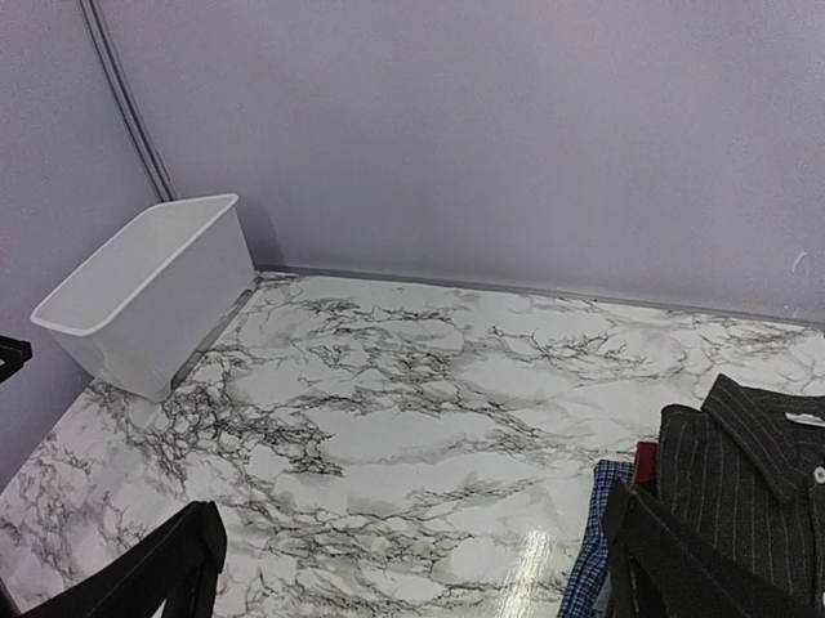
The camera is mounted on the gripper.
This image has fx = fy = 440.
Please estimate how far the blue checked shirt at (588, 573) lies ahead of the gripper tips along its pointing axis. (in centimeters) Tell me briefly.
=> The blue checked shirt at (588, 573) is 10.2 centimeters ahead.
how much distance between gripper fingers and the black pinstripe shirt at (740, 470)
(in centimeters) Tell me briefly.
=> 24.4 centimeters.
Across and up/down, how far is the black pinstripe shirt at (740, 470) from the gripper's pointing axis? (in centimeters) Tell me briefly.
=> Shift 21.1 centimeters to the right and 9.6 centimeters down.
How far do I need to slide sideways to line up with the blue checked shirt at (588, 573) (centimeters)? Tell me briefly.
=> 14.7 centimeters to the right.
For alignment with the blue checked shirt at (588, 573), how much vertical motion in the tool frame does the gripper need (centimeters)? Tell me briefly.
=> The blue checked shirt at (588, 573) is 22.8 centimeters down.
